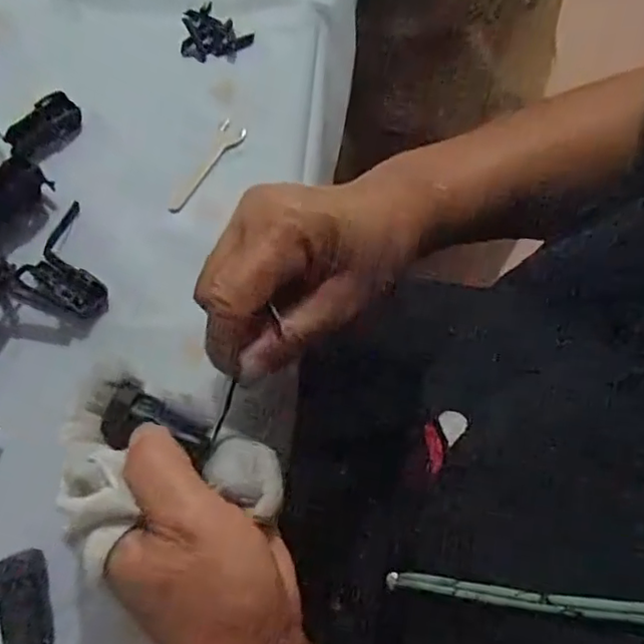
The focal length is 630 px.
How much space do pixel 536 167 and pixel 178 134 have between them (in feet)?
0.724

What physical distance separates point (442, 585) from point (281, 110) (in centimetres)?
30.1

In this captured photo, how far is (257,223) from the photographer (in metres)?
0.244

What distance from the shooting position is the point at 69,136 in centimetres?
39.0

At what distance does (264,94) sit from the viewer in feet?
1.310

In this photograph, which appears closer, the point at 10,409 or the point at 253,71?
the point at 10,409

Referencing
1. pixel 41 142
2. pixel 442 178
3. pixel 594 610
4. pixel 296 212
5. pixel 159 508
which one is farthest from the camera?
pixel 41 142

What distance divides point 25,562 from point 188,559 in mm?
134

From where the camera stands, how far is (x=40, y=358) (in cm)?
34.7

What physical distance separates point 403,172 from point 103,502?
0.630 ft

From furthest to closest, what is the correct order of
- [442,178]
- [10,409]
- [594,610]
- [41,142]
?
[41,142] → [10,409] → [442,178] → [594,610]

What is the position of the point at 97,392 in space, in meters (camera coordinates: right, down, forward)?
(-0.094, 0.030, 0.265)

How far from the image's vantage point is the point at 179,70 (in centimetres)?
41.0

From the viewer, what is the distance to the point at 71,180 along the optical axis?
379 millimetres

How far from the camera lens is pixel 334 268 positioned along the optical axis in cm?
25.8

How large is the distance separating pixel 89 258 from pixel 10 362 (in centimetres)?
7.1

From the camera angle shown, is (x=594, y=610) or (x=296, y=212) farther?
(x=296, y=212)

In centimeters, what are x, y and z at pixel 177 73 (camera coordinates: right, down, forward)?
(-9.3, -15.9, 41.0)

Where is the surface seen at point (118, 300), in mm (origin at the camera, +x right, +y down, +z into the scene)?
(-113, -12, 354)

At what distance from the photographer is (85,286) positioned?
346mm

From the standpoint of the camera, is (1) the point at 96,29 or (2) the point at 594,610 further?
(1) the point at 96,29

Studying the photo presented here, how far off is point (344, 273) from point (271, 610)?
131mm

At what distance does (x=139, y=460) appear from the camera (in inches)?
9.10
